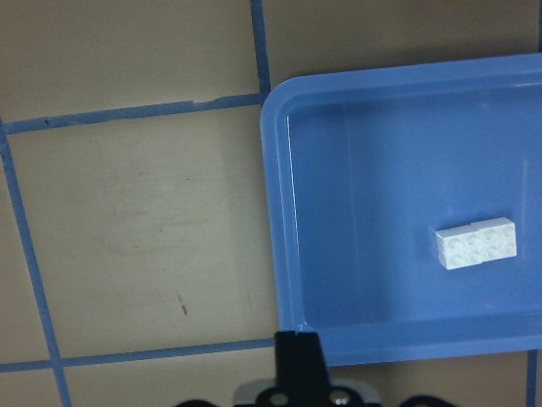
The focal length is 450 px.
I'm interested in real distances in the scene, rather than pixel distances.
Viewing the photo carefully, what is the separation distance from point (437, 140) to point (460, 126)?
23 millimetres

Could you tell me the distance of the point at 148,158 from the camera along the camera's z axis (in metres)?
0.406

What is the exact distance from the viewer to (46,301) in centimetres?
44.0

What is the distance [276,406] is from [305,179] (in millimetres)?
312

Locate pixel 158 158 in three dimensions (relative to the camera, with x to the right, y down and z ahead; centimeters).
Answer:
(-10.2, -4.1, 40.7)

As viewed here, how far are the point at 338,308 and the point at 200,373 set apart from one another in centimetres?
15.5

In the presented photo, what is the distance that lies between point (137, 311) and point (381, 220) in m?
0.252

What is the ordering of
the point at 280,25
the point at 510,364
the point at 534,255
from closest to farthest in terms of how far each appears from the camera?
1. the point at 280,25
2. the point at 534,255
3. the point at 510,364

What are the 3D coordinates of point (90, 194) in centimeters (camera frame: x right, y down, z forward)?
(-16.7, -0.8, 41.4)

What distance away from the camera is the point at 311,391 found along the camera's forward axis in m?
0.118

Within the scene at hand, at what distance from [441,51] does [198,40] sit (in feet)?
0.680

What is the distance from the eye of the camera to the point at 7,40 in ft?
1.243

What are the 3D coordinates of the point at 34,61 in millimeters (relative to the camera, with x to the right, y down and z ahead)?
(-204, -123, 384)

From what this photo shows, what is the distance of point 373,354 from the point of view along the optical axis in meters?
0.431

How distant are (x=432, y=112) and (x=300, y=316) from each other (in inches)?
8.79

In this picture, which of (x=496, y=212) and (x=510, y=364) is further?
(x=510, y=364)

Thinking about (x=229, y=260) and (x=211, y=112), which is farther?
(x=229, y=260)

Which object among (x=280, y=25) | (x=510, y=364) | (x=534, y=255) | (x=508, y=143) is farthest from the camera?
(x=510, y=364)

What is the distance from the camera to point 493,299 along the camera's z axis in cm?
44.5

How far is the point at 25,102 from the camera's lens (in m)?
0.392

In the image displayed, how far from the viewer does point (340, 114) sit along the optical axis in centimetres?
39.9

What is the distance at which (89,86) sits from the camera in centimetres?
39.0

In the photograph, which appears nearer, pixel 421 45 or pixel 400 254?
pixel 421 45
